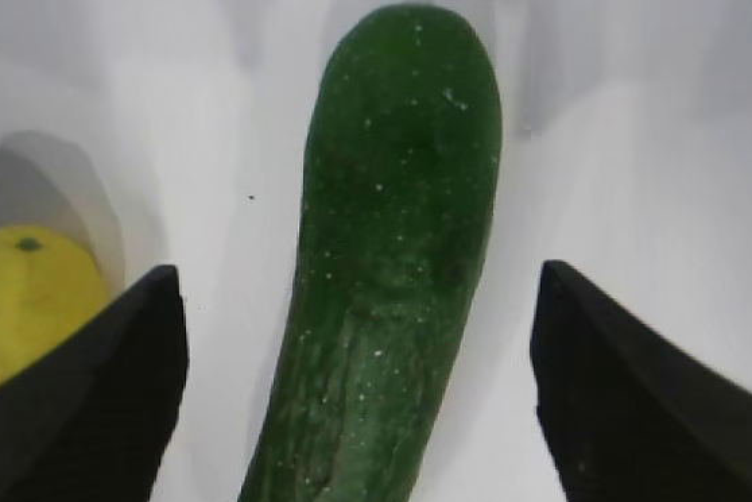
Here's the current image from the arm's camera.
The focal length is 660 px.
Are your fingers closer to the lemon or the cucumber?
cucumber

